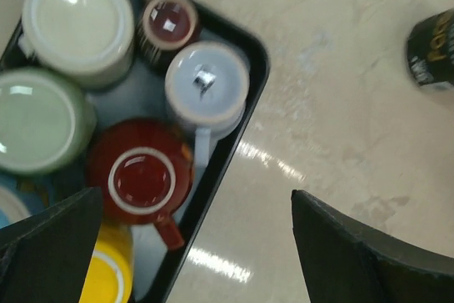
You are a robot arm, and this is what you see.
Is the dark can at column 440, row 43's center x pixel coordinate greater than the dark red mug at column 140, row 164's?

yes

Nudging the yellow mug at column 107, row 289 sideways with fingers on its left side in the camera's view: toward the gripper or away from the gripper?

toward the gripper

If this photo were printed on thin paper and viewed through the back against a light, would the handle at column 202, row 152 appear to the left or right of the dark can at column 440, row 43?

right

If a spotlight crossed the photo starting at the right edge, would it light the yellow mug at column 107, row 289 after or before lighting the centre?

after

